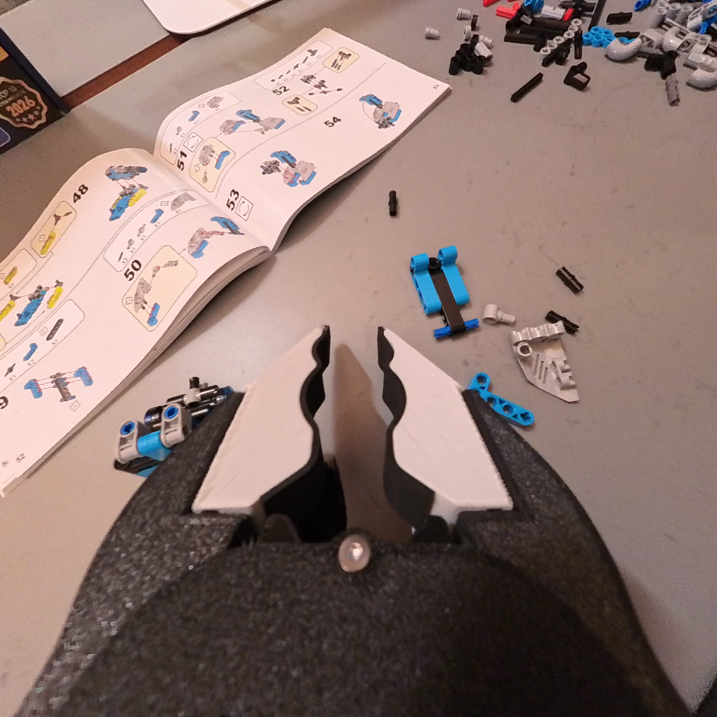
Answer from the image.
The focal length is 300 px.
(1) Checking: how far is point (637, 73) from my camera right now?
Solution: It's 8.4 in away.
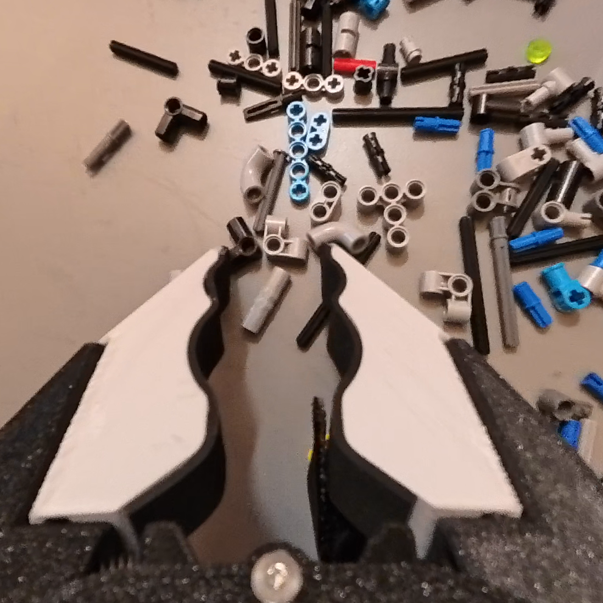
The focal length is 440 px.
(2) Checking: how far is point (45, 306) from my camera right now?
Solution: It's 6.5 in away.
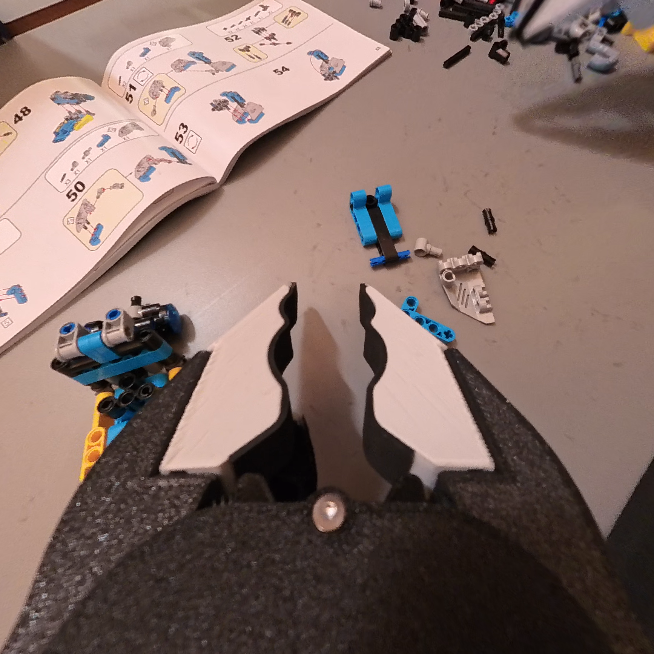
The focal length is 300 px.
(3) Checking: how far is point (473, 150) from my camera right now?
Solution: It's 8.1 in away.
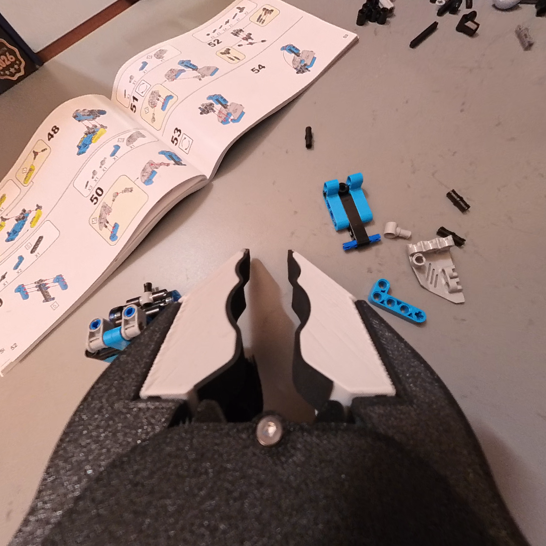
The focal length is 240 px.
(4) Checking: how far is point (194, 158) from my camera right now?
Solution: It's 7.2 in away.
